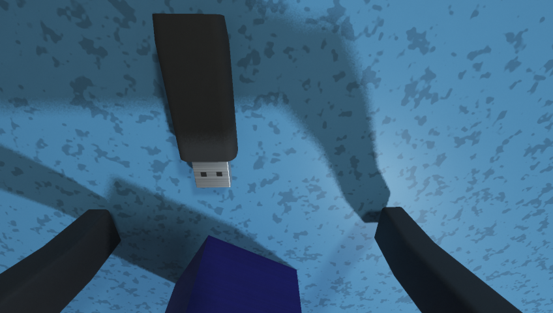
Let me check the distance from the USB stick near <199, 92> to the surface at <480, 66>. -> 8.5 cm
whether the surface at <550, 147> is farther from the viewer than the USB stick near <199, 92> -> yep
From where this photo was taken, how far away is the surface at <246, 226>? -> 10.1 cm
Report the depth value at the surface at <495, 48>. -> 6.9 cm
Distance of the surface at <280, 252> from the lens? -> 10.9 cm
What's the range from the camera to the surface at <282, 242>? -> 10.6 cm
